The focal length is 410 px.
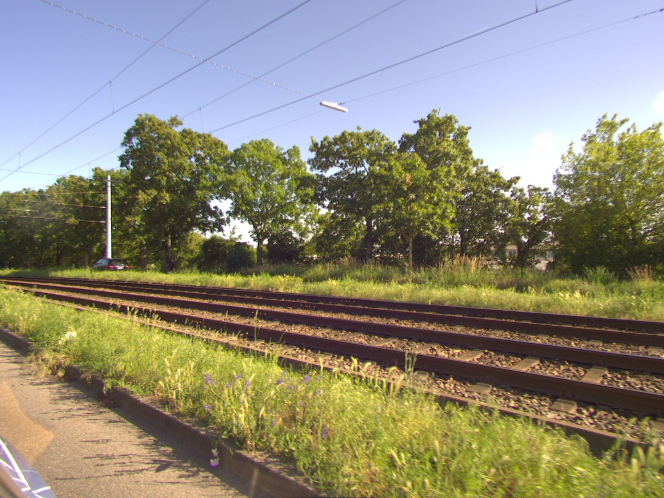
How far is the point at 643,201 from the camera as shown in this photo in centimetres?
2016

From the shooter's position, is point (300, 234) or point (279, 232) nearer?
point (279, 232)

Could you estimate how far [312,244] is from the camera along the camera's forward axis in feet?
145

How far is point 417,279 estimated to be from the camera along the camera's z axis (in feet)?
63.5

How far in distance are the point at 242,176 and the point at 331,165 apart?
8.59m

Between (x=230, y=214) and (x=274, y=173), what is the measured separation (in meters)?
8.95

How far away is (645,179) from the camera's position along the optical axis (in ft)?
64.8

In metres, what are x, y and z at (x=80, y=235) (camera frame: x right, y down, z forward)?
(-29.89, -1.54, 49.43)

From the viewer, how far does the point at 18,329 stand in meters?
7.60

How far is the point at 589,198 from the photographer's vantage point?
23.3 metres

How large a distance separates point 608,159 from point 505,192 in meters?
8.12

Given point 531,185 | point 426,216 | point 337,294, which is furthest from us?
point 531,185

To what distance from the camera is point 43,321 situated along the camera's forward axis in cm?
728

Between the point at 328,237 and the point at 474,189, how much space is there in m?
14.7

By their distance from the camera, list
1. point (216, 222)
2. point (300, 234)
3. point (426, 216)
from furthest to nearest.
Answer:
point (300, 234), point (216, 222), point (426, 216)

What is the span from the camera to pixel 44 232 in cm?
5965

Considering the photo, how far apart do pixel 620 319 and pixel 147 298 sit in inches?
490

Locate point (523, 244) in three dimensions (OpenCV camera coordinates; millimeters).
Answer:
(11448, -266, 24596)

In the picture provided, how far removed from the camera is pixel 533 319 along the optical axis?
26.1 ft

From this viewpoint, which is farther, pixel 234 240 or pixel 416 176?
pixel 234 240

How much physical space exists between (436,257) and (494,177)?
5.87 metres

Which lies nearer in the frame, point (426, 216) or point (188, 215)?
point (426, 216)

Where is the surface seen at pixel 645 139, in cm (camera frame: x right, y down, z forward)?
(1653, -560, 2168)
